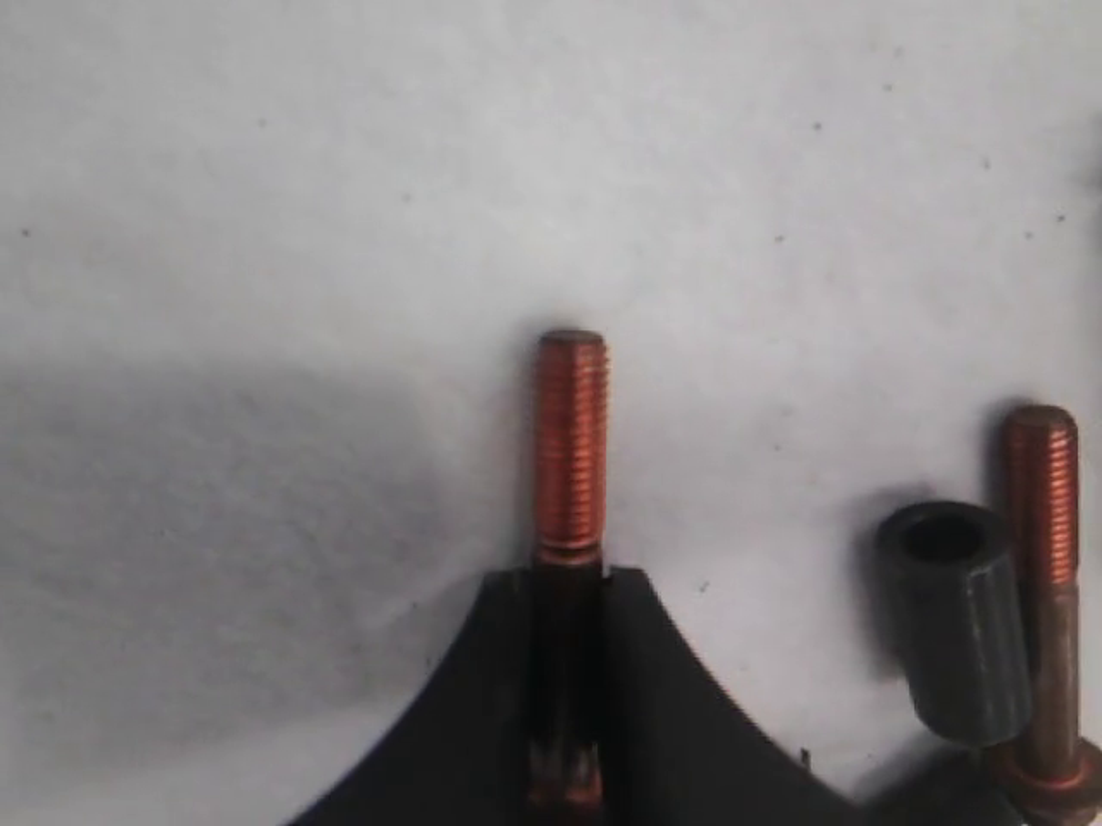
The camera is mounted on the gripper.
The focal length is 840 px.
Okay, and how long is the copper bolt?
30 mm

depth of the copper bolt
107 mm

